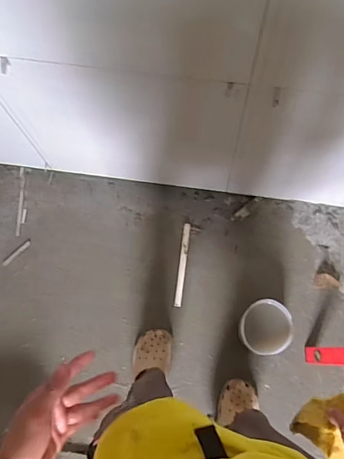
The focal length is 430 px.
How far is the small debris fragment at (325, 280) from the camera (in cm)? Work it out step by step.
Endpoints: (313, 283), (341, 283)
Physical size ≈ 9.0 cm
Size in pixels = 341 - 313 = 28 px
Distance from the camera = focal length · physical size / size in pixels = 430 · 9.0 / 28 = 138.2 cm
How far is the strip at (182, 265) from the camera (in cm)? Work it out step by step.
Endpoints: (188, 223), (177, 308)
Physical size ≈ 28.5 cm
Size in pixels = √((188 - 177)² + (308 - 223)²) = 86 px
Distance from the camera = focal length · physical size / size in pixels = 430 · 28.5 / 86 = 142.5 cm
